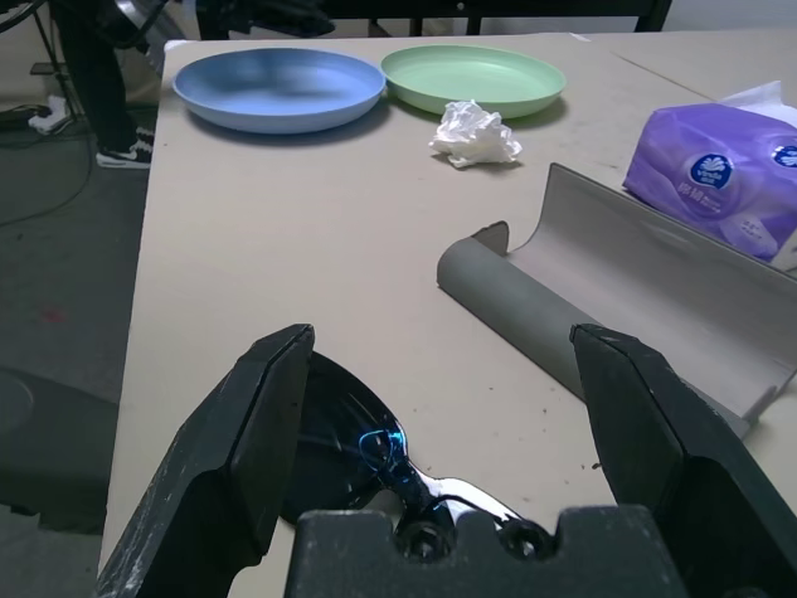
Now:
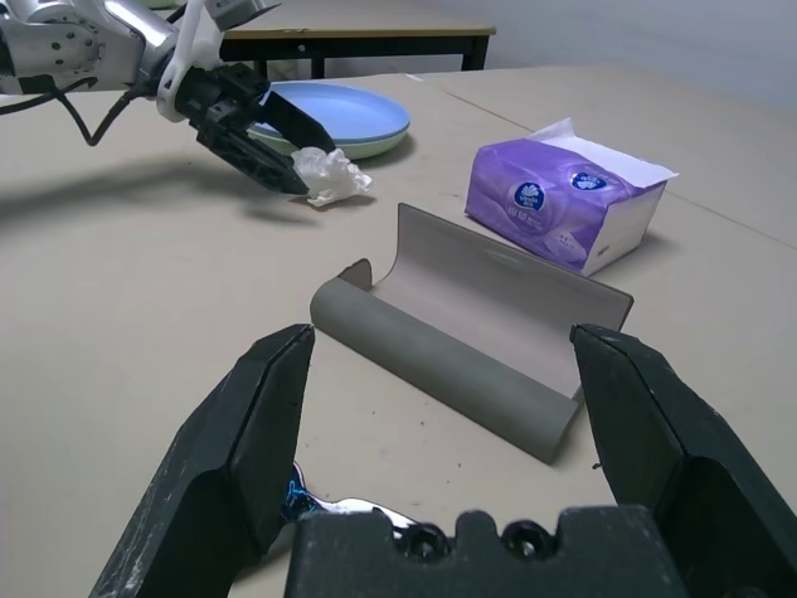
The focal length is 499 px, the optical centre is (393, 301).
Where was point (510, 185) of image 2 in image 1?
[687, 157]
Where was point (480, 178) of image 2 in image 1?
[649, 146]
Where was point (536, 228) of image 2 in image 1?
[713, 210]
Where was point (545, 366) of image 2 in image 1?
[704, 373]
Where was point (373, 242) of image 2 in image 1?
[515, 206]
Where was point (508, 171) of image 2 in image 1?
[687, 140]
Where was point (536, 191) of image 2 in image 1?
[722, 166]
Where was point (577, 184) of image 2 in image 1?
[781, 159]
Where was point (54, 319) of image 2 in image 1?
[194, 246]
